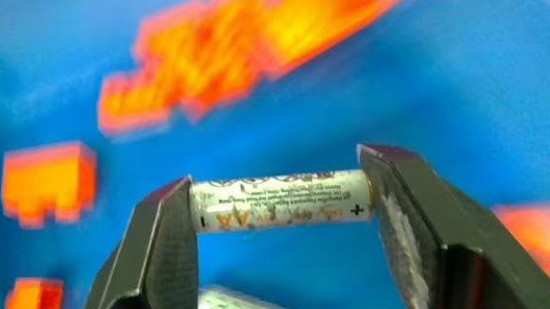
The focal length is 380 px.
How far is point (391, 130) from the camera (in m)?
0.163
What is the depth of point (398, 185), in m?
0.075
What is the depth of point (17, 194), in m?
0.152
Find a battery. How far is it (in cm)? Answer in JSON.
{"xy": [248, 203], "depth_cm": 9.8}
